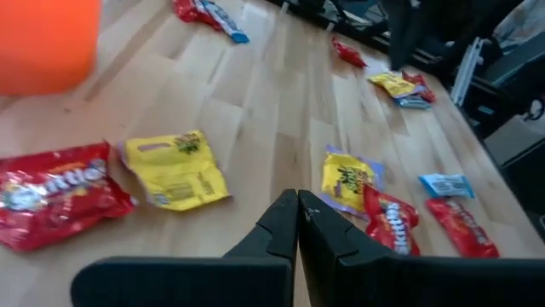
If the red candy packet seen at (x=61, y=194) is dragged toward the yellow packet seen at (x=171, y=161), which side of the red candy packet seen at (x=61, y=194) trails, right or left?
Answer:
left
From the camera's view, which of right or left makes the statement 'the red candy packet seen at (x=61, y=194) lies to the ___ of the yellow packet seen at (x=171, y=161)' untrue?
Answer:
right
